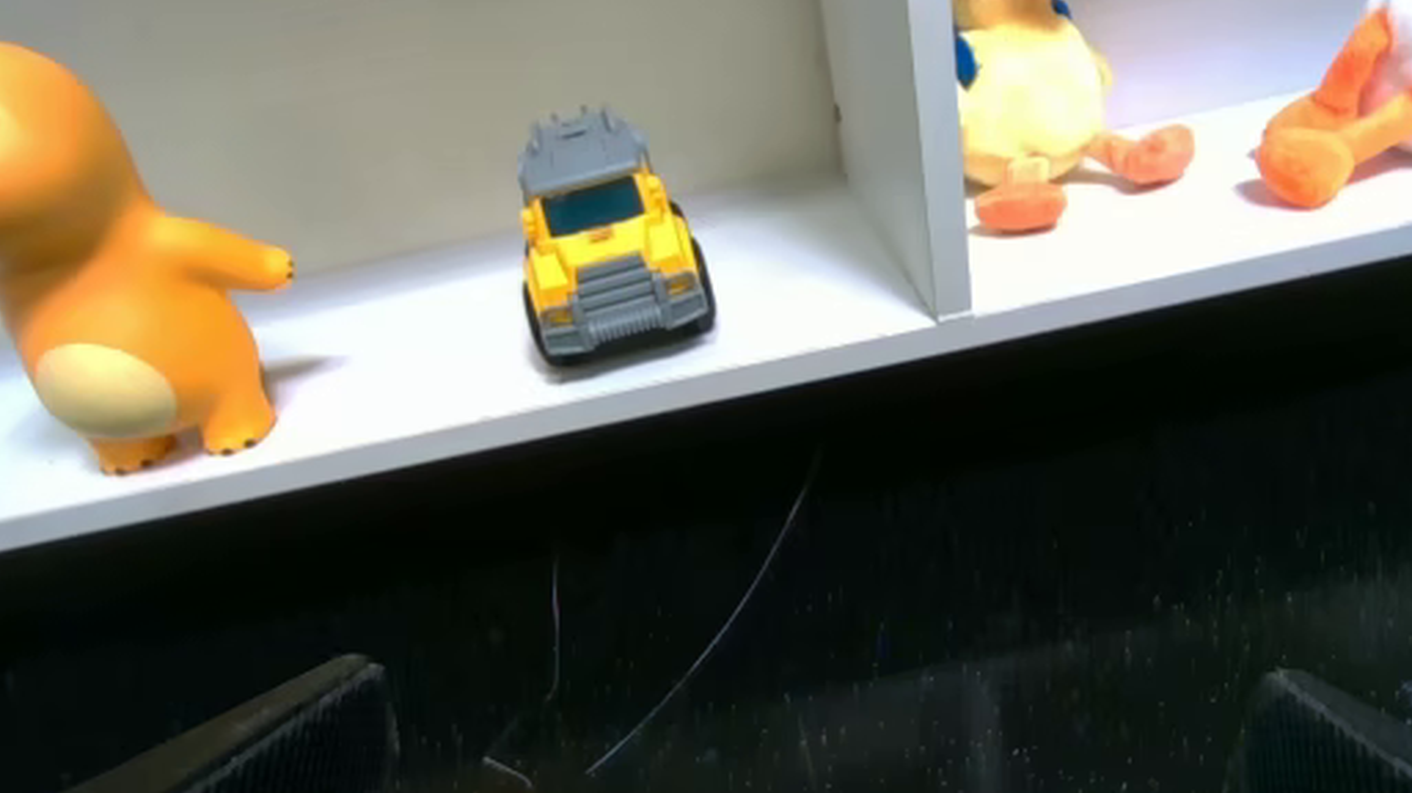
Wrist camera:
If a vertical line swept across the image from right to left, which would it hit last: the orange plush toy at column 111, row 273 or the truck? the orange plush toy
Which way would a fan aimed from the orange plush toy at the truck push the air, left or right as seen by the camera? right
